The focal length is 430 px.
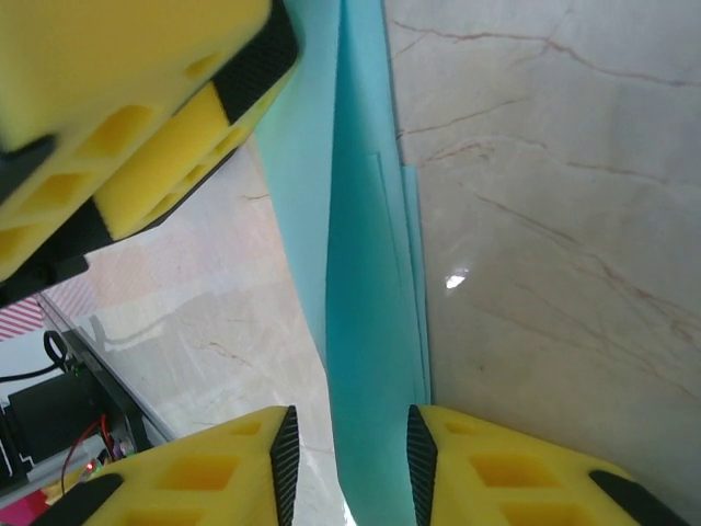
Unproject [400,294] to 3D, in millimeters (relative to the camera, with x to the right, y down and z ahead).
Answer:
(12, 6, 90)

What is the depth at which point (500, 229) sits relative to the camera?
0.071 meters

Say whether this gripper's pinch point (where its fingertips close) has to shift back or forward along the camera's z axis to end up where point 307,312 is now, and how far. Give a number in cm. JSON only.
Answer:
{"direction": "forward", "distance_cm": 2.6}

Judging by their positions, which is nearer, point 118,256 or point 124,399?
point 118,256

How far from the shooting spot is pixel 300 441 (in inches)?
5.71

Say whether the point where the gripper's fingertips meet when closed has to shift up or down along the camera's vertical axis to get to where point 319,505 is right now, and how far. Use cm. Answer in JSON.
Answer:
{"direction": "down", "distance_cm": 4.9}

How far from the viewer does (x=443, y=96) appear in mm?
72

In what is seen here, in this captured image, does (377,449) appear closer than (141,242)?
Yes

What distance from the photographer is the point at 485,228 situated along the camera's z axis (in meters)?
0.073

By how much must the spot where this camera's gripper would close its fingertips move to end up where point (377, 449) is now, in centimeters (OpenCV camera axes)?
(0.7, 1.3, 1.8)

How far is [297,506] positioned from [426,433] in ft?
0.372

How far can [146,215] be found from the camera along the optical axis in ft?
0.340

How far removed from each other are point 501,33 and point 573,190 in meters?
0.025

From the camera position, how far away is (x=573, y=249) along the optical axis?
0.210ft

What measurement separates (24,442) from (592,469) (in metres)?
0.409

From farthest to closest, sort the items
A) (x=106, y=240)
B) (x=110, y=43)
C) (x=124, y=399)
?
(x=124, y=399) > (x=106, y=240) > (x=110, y=43)

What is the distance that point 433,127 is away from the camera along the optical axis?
75 millimetres

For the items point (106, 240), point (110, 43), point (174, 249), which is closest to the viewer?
point (110, 43)

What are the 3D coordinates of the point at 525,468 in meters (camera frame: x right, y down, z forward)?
(0.028, 0.032, 0.067)

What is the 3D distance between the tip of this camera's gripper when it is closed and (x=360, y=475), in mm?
35

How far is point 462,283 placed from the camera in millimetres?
80

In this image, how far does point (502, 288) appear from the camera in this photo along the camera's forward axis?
74mm

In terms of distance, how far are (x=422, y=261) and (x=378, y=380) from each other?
0.114 ft

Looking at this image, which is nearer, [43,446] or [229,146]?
[229,146]

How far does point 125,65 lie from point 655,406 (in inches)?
3.24

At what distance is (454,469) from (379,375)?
0.040 m

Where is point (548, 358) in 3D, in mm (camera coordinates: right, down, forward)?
(34, 16, 72)
